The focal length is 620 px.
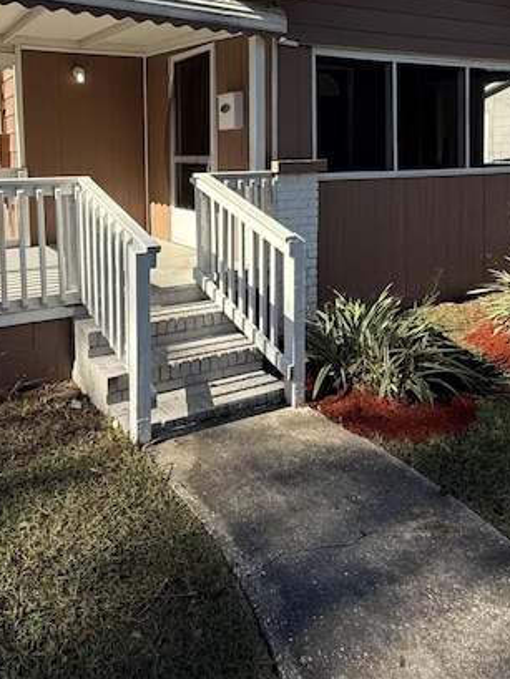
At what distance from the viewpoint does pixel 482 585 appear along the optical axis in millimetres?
2854

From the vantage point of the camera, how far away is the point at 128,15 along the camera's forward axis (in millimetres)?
3986

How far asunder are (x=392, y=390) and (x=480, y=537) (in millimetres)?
1379

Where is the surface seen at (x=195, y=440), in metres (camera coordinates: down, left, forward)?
(0.56, 0.37, 3.87)

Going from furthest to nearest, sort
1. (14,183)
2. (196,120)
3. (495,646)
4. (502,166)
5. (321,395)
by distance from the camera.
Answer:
1. (502,166)
2. (196,120)
3. (321,395)
4. (14,183)
5. (495,646)

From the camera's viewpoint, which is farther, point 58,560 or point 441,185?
point 441,185

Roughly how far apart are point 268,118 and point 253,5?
3.35 ft

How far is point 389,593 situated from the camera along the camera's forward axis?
108 inches

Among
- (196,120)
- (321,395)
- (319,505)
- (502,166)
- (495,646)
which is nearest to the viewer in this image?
(495,646)

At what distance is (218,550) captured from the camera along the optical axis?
9.53 ft

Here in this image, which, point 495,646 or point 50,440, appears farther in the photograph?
point 50,440

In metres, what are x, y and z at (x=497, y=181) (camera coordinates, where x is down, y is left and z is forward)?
(-1.89, -2.80, 7.36)

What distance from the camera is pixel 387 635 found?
255 cm

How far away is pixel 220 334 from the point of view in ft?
15.4

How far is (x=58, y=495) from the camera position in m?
3.24

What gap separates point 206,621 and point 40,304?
8.19 feet

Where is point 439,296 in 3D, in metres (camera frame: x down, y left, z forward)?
(-0.55, -2.00, 7.18)

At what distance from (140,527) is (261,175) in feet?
10.6

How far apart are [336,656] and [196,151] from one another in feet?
16.1

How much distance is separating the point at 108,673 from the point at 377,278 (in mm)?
5007

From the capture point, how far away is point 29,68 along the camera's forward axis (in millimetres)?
5880

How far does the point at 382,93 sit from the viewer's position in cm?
617

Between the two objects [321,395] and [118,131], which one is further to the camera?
[118,131]
